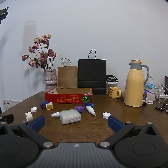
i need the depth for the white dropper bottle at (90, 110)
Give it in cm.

49.0 cm.

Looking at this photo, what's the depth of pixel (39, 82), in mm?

1016 mm.

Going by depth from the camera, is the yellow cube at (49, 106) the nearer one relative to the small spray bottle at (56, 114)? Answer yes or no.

No.

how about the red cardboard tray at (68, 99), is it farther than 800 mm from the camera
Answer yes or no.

No.

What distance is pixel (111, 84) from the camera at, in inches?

34.1 in.

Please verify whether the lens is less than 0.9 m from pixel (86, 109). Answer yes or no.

Yes.

